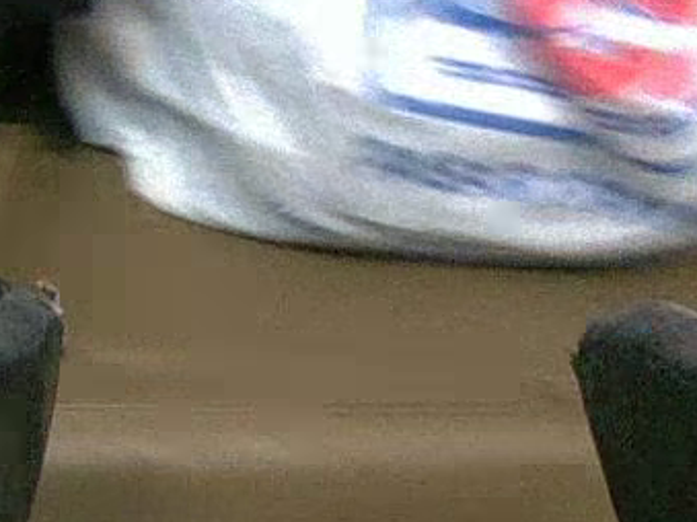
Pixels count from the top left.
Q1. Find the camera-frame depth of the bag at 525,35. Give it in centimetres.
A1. About 29.2 centimetres.

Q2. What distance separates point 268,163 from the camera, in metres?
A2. 0.304 metres, roughly.

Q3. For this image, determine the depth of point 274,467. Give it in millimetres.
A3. 200 millimetres from the camera.

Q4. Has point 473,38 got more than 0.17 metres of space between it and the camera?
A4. Yep

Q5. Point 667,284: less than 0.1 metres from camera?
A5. Nope

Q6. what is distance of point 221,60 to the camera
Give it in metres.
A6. Point 221,60 sits about 0.303 metres away.

